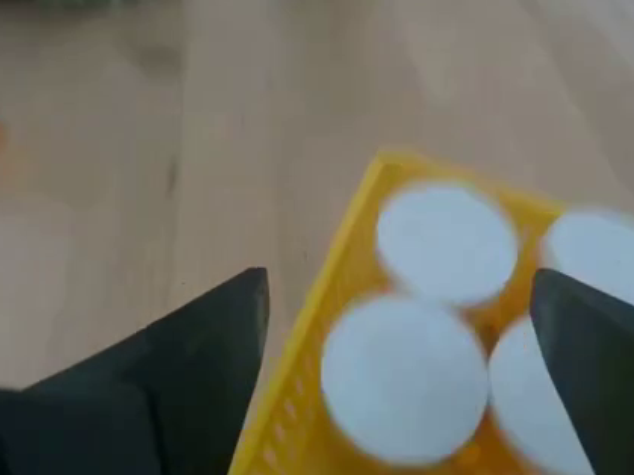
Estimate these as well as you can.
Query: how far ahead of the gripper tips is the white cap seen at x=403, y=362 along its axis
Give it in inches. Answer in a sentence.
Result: Along the tool axis, the white cap seen at x=403, y=362 sits beyond the tool tip by 0.4 in.
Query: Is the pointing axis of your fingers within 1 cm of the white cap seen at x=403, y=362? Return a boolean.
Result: false
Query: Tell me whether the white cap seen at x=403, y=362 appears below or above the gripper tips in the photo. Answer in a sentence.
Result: The white cap seen at x=403, y=362 appears below the gripper tips in the photo.
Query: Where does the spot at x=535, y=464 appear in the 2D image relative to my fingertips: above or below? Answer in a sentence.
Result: In the 2D image, the spot at x=535, y=464 is below the fingertips.
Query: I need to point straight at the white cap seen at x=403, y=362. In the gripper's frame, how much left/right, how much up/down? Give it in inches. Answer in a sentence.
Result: The in-plane displacement from the gripper axis to the white cap seen at x=403, y=362 amounts to 0.1 in right and 0.9 in down.
